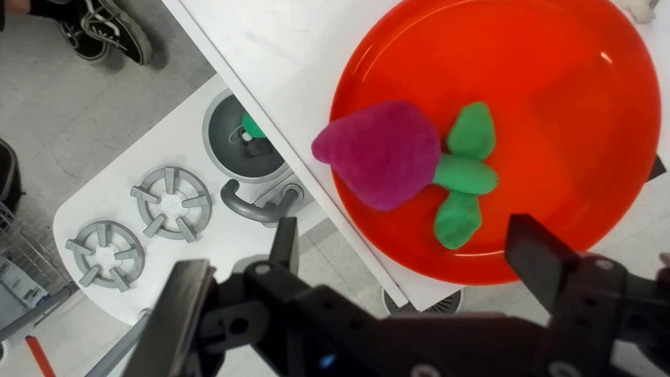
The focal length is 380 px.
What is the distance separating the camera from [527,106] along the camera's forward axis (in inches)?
9.23

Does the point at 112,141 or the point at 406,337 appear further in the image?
the point at 112,141

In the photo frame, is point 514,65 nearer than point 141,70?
Yes

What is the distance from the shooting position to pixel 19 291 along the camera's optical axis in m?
1.12

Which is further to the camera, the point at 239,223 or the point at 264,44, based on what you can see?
the point at 239,223

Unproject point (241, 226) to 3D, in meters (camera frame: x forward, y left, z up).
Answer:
(0.688, 0.166, -0.069)

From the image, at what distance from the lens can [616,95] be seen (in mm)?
220

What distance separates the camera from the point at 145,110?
1.11 metres

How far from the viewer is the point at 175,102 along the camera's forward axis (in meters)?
1.09

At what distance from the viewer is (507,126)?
9.42 inches

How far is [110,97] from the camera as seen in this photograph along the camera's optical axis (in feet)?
3.65

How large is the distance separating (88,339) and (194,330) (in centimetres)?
156.8

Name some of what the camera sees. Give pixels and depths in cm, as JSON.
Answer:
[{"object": "tulip plush toy", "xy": [386, 154], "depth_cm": 20.9}, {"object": "orange plate", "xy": [554, 79], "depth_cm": 22.7}]

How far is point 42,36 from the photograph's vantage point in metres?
1.09

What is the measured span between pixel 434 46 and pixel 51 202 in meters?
1.37

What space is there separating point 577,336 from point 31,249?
1.44 metres

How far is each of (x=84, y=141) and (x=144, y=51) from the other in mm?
377

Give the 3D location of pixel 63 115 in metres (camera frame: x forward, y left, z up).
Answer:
(1.139, 0.804, 0.216)
